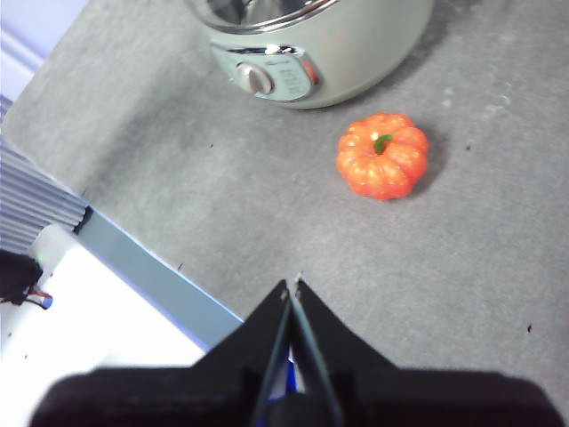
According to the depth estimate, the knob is 16 inches from the camera.
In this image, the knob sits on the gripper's left.
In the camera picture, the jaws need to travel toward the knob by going up.
